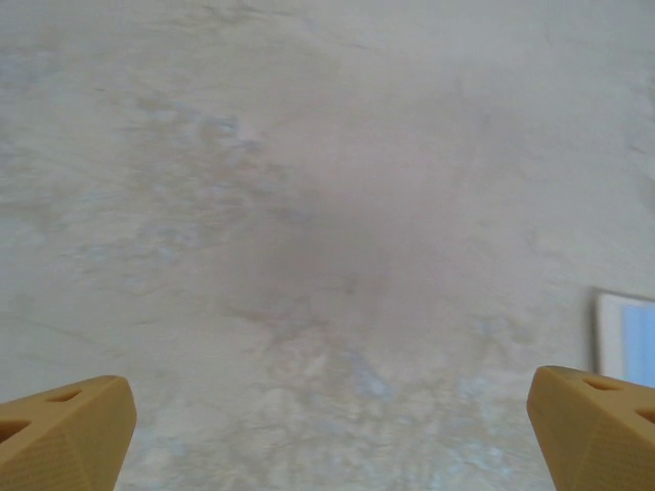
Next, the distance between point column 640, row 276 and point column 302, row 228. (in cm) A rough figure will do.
19 cm.
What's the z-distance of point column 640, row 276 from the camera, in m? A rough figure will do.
0.22 m.
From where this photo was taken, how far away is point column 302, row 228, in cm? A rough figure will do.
23 cm.
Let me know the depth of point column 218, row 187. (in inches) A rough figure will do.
10 in.
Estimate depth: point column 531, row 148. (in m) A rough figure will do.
0.25 m.
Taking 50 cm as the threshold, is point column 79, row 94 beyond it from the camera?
No.
